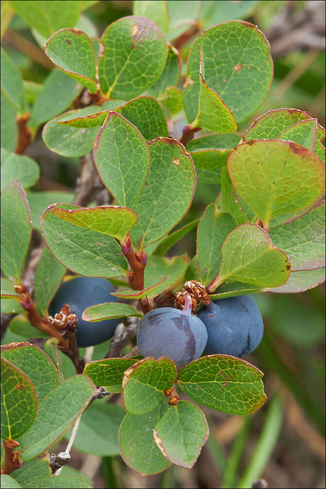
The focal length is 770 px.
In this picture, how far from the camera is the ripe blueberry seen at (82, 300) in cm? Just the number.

9.6

